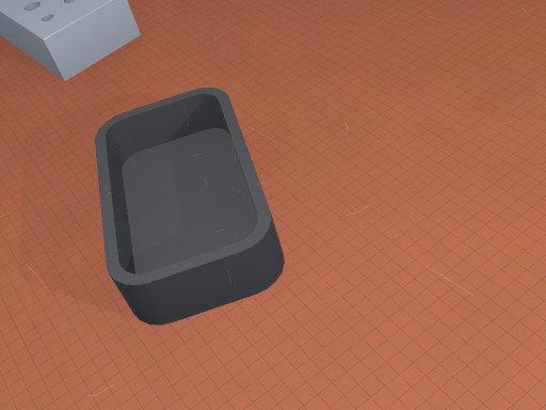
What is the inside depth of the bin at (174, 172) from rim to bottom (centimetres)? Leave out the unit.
3.4
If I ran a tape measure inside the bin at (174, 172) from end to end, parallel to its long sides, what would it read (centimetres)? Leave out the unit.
16.2
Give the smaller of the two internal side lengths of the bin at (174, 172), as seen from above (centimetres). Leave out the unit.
9.0
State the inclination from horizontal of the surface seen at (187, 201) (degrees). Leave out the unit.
0
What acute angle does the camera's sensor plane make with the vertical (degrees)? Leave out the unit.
45
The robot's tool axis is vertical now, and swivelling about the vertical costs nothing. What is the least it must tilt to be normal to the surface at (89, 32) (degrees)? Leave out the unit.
90
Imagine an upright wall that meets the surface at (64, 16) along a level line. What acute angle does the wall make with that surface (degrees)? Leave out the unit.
90
